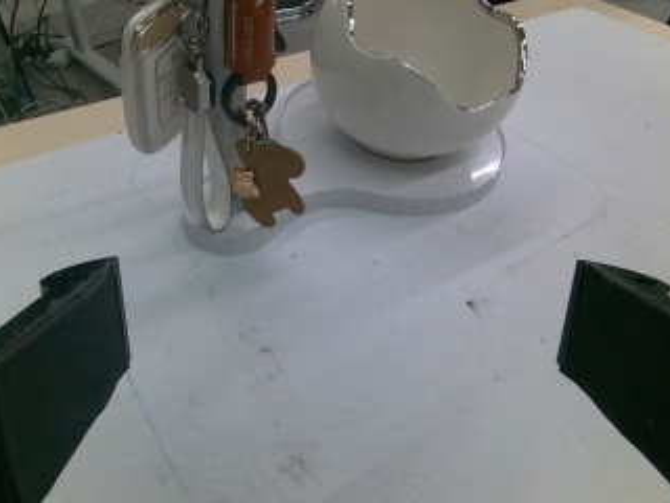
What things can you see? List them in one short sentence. I can see a white bowl with a jagged silvery rim, a white stand with hanging keychains and a brown animal-shaped charm, a white tabletop, some cables in the background and my two black gripper fingers.
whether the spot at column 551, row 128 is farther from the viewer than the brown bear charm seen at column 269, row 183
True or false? true
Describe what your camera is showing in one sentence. My open black gripper faces a smudged white table, where a white stand holds a round bowl with a wavy silver-edged opening beside some hanging keychains.
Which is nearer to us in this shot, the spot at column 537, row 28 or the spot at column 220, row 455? The spot at column 220, row 455, by the look of it.
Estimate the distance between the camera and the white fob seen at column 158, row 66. The white fob seen at column 158, row 66 sits about 17.8 centimetres away.
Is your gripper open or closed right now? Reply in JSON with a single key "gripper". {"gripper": "open"}
